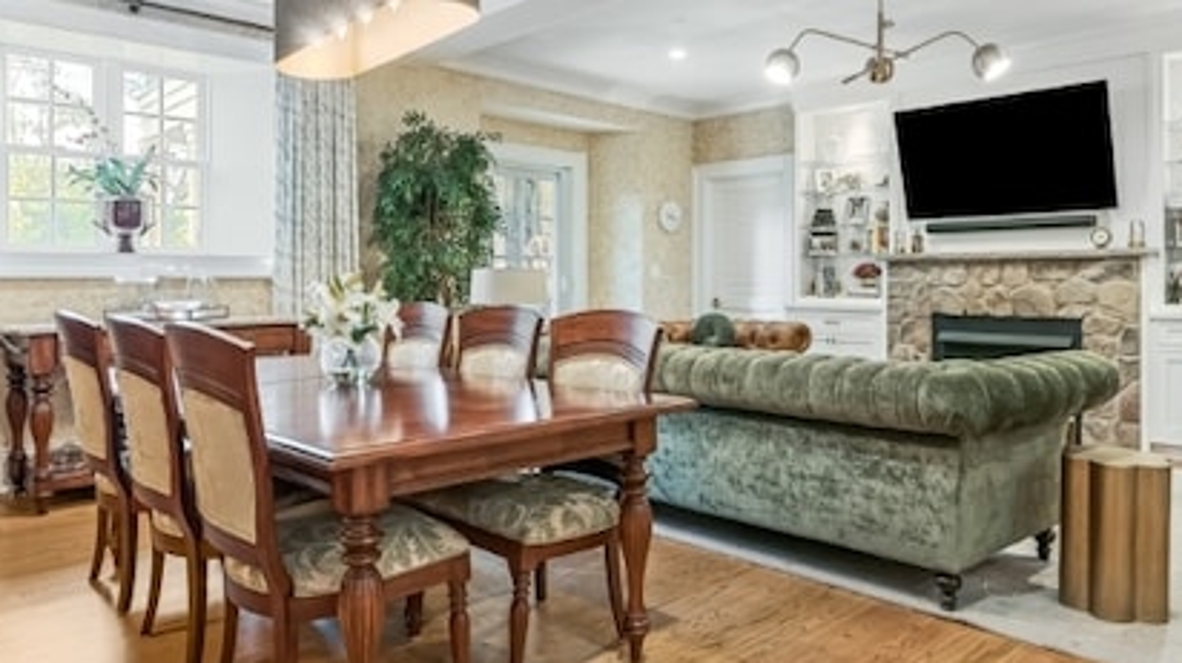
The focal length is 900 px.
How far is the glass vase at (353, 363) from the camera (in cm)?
302.3
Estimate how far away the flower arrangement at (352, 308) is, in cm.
300.8
